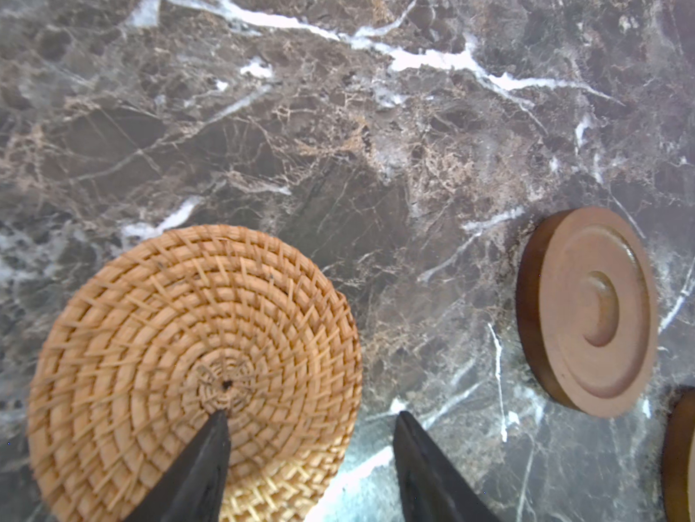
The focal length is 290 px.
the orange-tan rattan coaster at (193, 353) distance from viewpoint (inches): 3.6
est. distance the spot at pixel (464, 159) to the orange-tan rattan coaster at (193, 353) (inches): 6.0
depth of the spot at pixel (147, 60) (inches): 3.8
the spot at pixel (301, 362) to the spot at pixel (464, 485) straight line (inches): 2.3
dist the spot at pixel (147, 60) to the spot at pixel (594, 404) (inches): 10.0
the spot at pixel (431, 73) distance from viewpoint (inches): 6.1
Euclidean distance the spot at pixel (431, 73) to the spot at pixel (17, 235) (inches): 7.2
